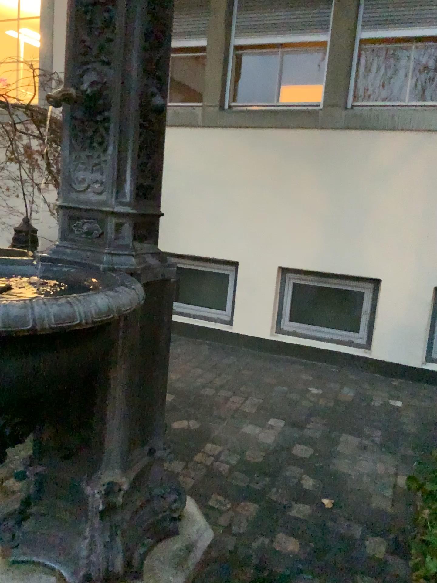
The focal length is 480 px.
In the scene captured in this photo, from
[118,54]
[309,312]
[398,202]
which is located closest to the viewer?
[118,54]

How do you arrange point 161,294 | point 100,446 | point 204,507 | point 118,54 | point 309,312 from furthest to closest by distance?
point 309,312
point 204,507
point 161,294
point 100,446
point 118,54

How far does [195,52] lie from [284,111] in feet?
3.21

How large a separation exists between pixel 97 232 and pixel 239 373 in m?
2.15

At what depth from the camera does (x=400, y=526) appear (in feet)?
6.30

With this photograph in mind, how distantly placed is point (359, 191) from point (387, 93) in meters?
0.71

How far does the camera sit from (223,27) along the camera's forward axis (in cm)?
369

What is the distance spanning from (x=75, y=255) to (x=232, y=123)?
8.80ft

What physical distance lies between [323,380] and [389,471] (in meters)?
1.07

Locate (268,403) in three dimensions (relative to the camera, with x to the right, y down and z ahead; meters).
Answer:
(0.31, 0.71, 2.90)

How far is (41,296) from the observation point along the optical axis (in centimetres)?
106

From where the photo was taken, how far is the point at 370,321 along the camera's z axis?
11.8 ft

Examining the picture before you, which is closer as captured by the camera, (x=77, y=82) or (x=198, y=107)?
(x=77, y=82)

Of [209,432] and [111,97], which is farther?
[209,432]

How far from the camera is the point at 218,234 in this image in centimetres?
388

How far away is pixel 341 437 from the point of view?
8.37ft

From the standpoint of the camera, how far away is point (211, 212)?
3.88 meters

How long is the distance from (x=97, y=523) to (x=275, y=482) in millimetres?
946

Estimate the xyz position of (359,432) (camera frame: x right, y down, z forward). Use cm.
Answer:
(77, 80, 261)

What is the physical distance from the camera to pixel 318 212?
3.57 metres

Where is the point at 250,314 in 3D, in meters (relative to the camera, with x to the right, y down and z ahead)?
(0.26, 0.23, 3.87)

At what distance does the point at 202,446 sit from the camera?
238cm

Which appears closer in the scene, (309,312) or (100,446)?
(100,446)
